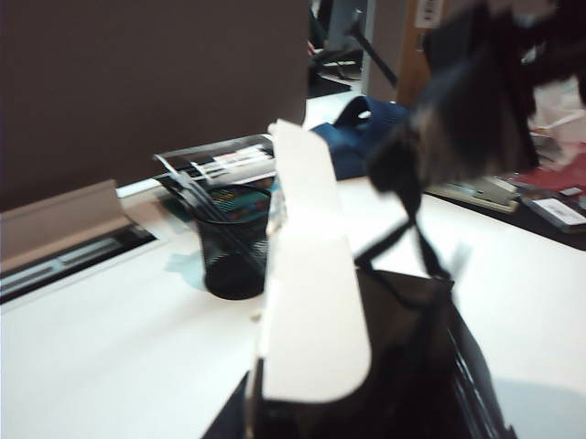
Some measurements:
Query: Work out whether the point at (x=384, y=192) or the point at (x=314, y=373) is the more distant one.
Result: The point at (x=384, y=192) sits farther back.
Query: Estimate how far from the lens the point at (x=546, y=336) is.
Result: I'd say 41.4 cm.
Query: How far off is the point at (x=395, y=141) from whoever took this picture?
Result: It's 12.1 cm away.
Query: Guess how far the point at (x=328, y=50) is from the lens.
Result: It's roughly 132.1 cm from the lens.
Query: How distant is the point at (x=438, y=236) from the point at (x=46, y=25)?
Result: Around 54.7 cm.
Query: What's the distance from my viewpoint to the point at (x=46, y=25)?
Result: 48.0 cm.
